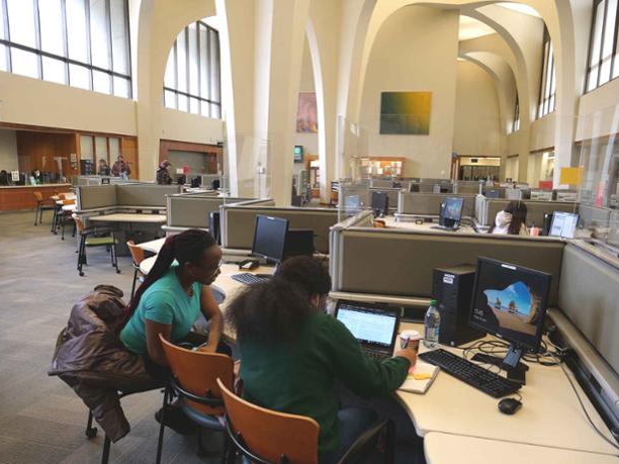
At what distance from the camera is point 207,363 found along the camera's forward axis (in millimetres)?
1771

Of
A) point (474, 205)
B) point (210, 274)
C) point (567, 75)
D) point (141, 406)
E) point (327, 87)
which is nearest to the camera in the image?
point (210, 274)

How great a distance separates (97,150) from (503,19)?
1522cm

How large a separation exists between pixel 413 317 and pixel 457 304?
1.69 feet

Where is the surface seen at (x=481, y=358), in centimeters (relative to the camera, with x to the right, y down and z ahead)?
(82, 60, 200)

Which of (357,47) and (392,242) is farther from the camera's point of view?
(357,47)

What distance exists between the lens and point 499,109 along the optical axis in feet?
69.9

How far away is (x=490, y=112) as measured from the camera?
21220mm

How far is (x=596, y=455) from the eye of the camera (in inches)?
53.1

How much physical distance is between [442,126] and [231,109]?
10796 millimetres

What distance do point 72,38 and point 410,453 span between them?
591 inches

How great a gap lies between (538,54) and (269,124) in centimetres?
1405

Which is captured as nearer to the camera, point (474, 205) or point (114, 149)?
point (474, 205)

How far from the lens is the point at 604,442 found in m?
1.41

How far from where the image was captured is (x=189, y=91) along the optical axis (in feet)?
61.7

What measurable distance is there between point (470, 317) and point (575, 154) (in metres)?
11.5

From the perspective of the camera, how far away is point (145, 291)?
2.10 m

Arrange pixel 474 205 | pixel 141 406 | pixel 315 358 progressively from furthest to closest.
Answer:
pixel 474 205
pixel 141 406
pixel 315 358

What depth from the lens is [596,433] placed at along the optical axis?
1.46m

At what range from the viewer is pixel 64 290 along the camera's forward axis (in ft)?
17.5

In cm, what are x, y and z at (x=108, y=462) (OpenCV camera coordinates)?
(-106, 122, 227)

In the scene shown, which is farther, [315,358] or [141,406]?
[141,406]

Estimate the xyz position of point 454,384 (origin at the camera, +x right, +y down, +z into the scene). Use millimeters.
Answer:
(611, 642, 1776)
